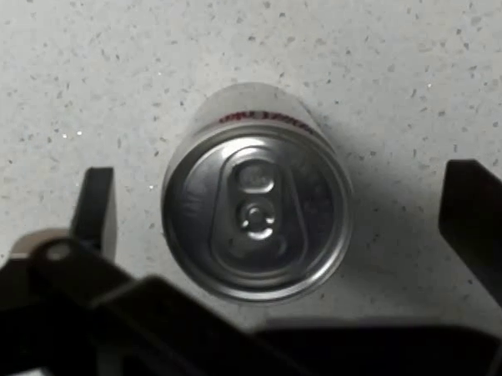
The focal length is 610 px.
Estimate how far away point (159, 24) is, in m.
0.273
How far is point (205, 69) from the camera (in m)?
0.273
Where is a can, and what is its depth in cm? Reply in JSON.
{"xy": [257, 189], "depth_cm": 17.1}
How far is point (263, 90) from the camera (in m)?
0.240
